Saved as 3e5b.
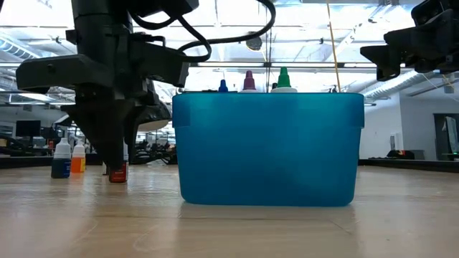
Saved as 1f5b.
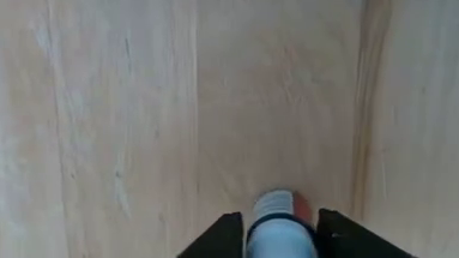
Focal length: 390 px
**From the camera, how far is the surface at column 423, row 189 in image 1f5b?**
About 10.5 centimeters.

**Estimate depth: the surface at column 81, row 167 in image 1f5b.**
About 12.1 centimeters.

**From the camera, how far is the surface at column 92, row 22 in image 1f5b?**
About 11.2 centimeters.

